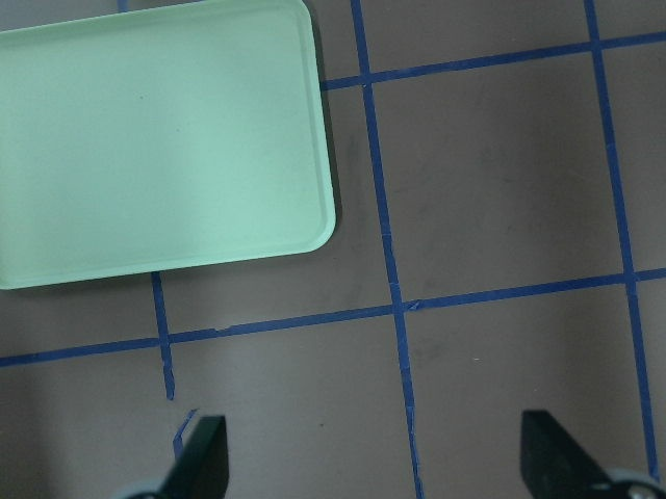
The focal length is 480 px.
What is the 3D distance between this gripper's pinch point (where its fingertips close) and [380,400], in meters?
0.353

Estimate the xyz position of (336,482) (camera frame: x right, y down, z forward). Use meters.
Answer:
(0.002, 0.240, 0.500)

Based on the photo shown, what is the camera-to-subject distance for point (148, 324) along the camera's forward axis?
50.4cm

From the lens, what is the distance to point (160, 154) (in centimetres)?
50.3

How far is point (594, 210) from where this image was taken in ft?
1.615

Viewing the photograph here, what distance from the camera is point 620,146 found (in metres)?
0.491

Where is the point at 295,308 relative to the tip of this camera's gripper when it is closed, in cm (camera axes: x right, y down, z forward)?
(-5.3, 0.1, 34.0)

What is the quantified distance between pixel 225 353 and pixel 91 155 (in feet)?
0.823

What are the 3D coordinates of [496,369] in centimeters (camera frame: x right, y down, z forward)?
(16.7, 12.2, 49.5)

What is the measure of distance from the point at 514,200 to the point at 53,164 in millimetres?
481

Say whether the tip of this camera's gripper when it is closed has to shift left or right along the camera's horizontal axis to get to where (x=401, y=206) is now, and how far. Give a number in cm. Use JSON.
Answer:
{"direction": "right", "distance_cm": 5.7}

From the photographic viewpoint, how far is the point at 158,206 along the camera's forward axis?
0.503 metres

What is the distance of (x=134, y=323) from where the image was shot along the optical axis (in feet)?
1.655

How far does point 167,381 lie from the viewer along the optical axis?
0.504 meters

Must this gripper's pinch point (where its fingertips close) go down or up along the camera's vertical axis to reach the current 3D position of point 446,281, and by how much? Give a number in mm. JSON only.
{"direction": "up", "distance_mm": 27}

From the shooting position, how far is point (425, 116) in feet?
1.629

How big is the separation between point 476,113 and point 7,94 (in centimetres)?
49.1

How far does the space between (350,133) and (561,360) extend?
31.8 centimetres

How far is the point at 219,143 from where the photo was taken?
19.72 inches

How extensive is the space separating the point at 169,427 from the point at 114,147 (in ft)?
0.981

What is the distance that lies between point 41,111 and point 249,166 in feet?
0.749

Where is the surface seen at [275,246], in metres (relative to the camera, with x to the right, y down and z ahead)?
(-0.061, -0.004, 0.499)
